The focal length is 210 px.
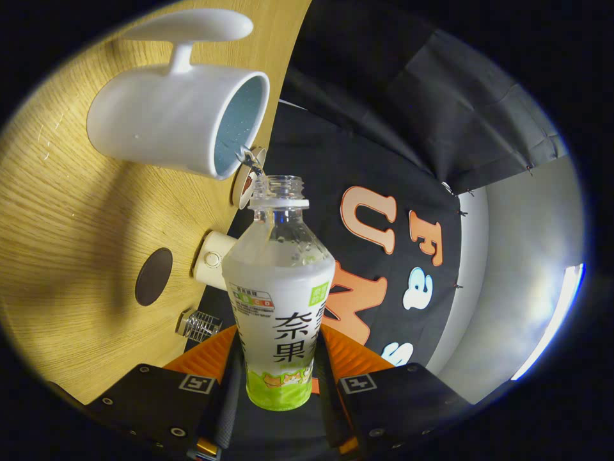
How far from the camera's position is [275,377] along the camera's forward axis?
0.099 meters

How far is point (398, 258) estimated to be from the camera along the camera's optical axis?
32.33 inches

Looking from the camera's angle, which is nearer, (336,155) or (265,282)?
(265,282)

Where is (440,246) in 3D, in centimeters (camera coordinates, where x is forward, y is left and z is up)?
(99.0, -74.8, -9.2)

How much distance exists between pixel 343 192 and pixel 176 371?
2.708ft

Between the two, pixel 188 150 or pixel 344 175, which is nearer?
pixel 188 150

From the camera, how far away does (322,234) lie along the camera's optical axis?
72.9 centimetres

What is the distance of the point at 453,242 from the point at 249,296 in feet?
4.443

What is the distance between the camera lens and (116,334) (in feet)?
0.412

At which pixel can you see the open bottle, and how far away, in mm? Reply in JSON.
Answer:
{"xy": [278, 301], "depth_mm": 82}

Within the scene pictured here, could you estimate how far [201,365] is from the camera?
0.243ft

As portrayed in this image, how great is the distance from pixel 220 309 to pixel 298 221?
586 mm

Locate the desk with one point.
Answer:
(57, 225)

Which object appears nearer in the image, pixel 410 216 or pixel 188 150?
pixel 188 150

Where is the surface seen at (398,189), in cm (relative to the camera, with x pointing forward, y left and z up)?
(95.8, -46.0, 23.5)

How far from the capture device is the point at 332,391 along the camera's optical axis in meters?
0.064

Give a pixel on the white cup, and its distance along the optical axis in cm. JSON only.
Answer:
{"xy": [173, 121], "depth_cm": 4.2}

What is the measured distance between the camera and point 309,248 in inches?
3.62

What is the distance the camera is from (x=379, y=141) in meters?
0.960

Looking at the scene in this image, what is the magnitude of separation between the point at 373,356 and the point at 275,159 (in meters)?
0.792
